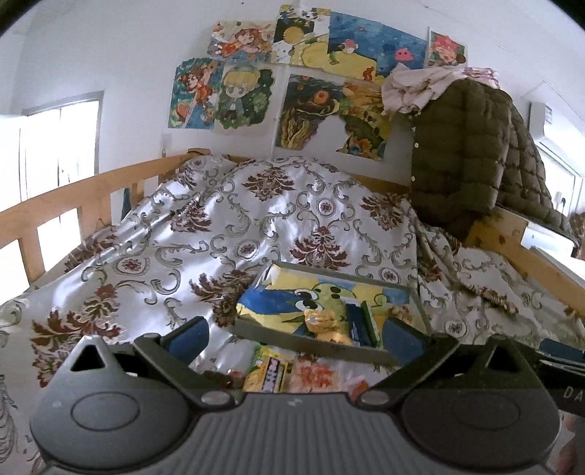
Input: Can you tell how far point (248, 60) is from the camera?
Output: About 102.8 cm.
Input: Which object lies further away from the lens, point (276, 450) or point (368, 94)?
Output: Point (368, 94).
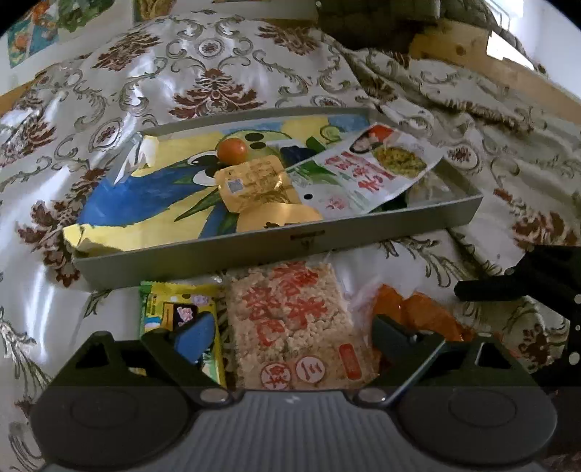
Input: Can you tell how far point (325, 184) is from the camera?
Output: About 22.9 cm.
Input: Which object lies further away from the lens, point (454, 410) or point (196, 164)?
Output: Point (196, 164).
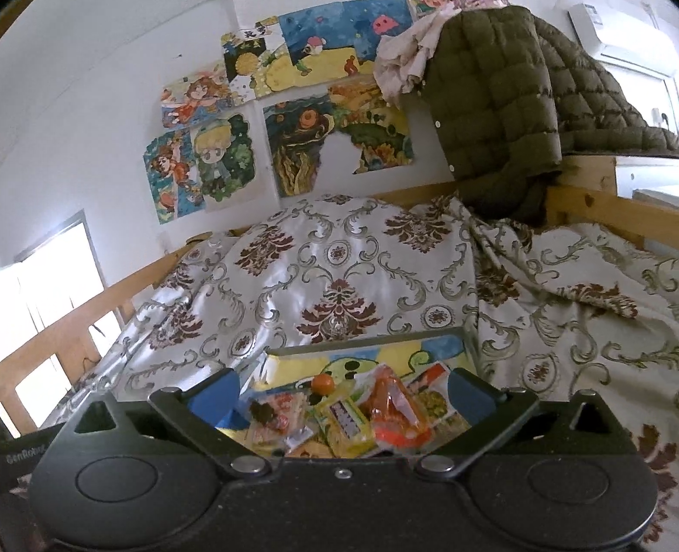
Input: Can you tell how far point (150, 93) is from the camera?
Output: About 106.8 cm.
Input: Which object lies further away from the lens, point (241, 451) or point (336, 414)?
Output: Point (336, 414).
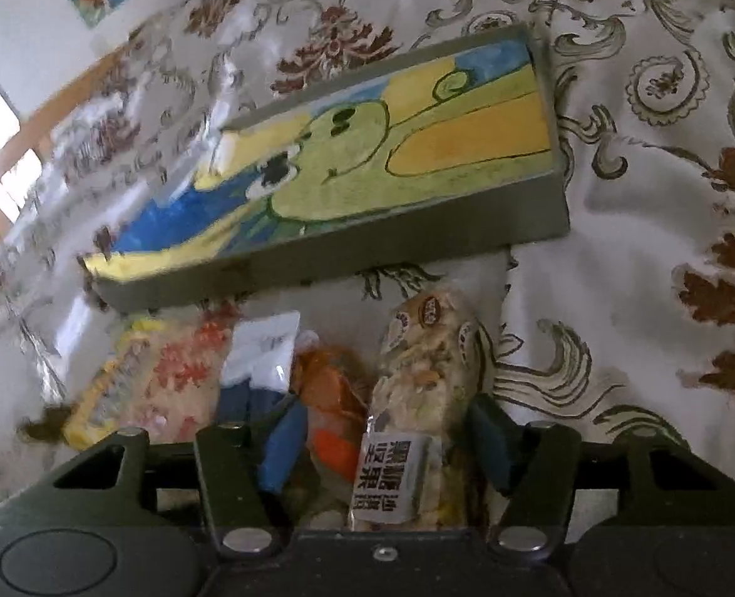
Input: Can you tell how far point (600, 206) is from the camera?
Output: About 20.6 cm.
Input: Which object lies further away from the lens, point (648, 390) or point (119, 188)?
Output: Point (119, 188).
